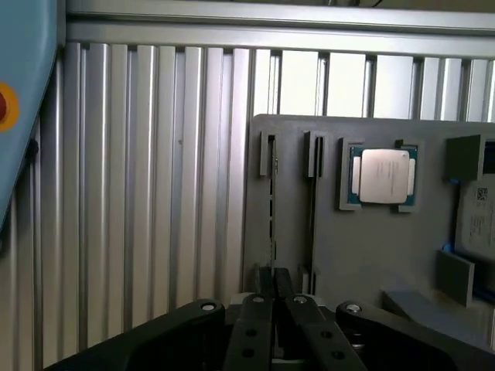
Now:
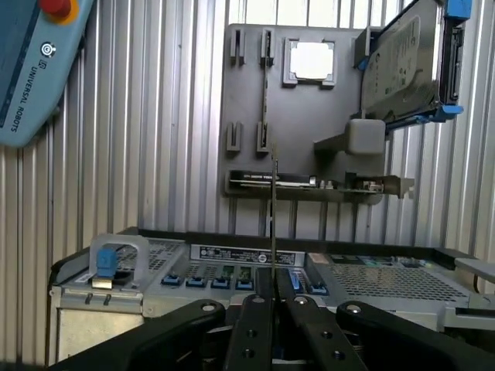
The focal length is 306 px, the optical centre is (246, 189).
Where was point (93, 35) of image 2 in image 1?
[51, 128]
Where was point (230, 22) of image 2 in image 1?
[256, 111]
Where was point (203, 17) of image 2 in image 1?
[215, 102]
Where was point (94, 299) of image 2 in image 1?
out of view
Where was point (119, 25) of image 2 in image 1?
[90, 114]
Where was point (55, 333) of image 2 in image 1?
out of view
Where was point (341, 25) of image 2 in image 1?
[423, 114]
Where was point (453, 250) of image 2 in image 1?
out of view
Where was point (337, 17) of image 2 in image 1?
[417, 102]
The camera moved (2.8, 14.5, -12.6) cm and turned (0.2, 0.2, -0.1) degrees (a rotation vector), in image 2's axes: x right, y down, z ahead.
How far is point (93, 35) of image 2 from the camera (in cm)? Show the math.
Match in image 1: (51, 128)
Lens distortion: small
With the camera's turn undone = (51, 128) rotated by (-0.2, -0.2, 0.1) degrees = (50, 129)
Parallax in y = 129 − 35 = 94 px
Pixels from centre = 129 − 189 = -60 px
Depth = (focal length × move down − pixels from centre × move ahead) / parallax = (306 × 14.5 − (-60) × (-12.6)) / 94 = (4437 − 756) / 94 = 3681 / 94 = 39.2 cm
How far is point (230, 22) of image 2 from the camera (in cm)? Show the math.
Match in image 1: (256, 111)
Lens distortion: small
With the camera's turn undone = (256, 111) rotated by (-0.2, -0.2, 0.1) degrees = (255, 112)
Parallax in y = 112 − 22 = 90 px
Pixels from centre = 112 − 189 = -77 px
Depth = (focal length × move down − pixels from centre × move ahead) / parallax = (306 × 14.5 − (-77) × (-12.6)) / 90 = (4437 − 970.2) / 90 = 3466.8 / 90 = 38.5 cm
